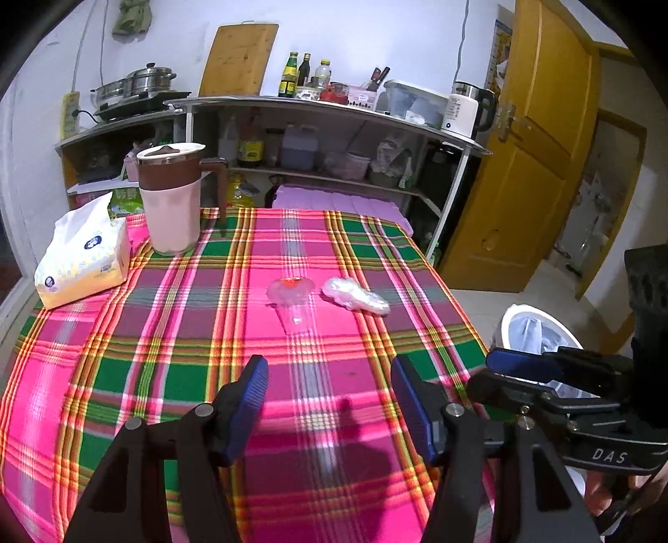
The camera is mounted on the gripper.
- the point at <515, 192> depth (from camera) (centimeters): 91
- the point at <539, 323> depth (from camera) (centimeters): 34
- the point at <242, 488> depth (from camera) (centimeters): 12
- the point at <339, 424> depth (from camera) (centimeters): 18
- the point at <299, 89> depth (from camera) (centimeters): 78
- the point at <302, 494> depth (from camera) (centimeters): 13
